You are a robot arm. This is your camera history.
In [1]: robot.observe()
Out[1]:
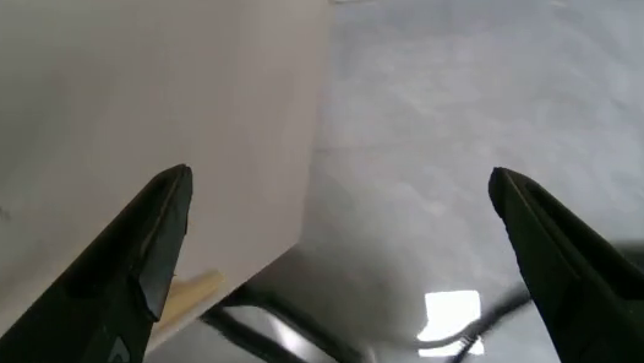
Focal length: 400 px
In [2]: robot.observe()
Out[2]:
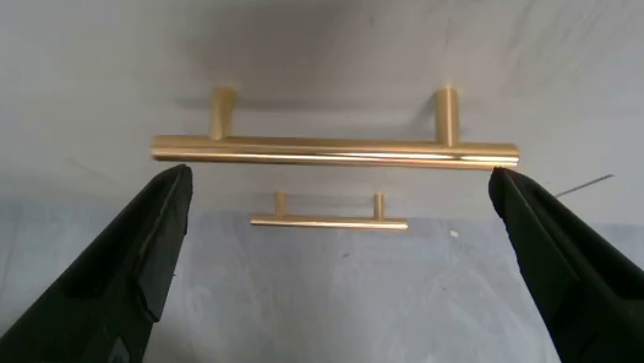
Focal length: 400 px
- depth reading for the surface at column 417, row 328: 524 mm
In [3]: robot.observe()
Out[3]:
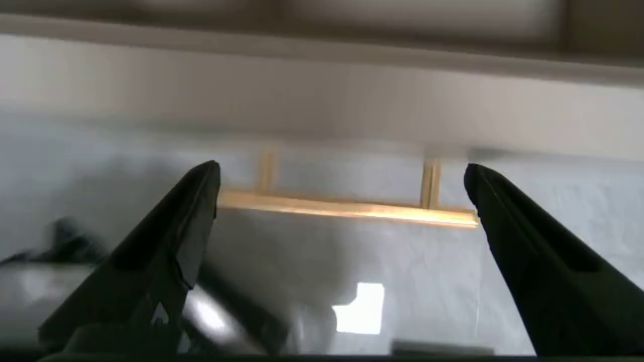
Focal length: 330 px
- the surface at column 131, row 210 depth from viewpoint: 268 mm
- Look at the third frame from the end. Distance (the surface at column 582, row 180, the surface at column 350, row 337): 494 mm
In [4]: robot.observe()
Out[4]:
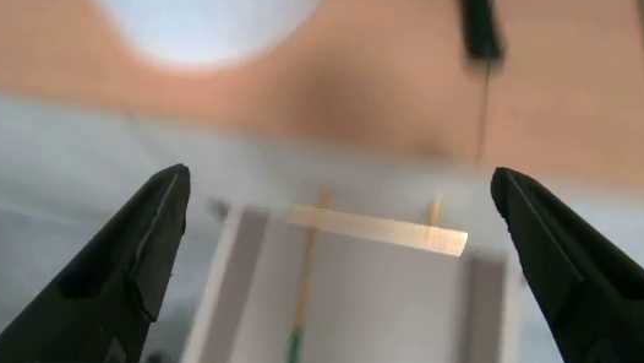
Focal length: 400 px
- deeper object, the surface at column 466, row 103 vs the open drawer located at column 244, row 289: the open drawer located at column 244, row 289
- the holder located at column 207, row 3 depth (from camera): 215 mm
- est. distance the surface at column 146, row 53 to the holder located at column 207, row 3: 49 mm
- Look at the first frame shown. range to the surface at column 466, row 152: 720 mm
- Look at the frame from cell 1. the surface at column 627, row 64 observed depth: 690 mm
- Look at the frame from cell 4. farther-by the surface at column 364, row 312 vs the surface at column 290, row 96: 377 mm
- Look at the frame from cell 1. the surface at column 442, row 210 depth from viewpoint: 724 mm
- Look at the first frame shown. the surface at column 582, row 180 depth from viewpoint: 694 mm
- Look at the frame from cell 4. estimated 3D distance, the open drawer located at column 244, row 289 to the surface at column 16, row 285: 799 mm
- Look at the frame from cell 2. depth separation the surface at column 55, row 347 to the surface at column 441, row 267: 471 mm
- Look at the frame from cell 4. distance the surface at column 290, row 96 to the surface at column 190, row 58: 62 mm
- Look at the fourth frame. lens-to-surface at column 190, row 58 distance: 229 mm
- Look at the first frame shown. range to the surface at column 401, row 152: 732 mm
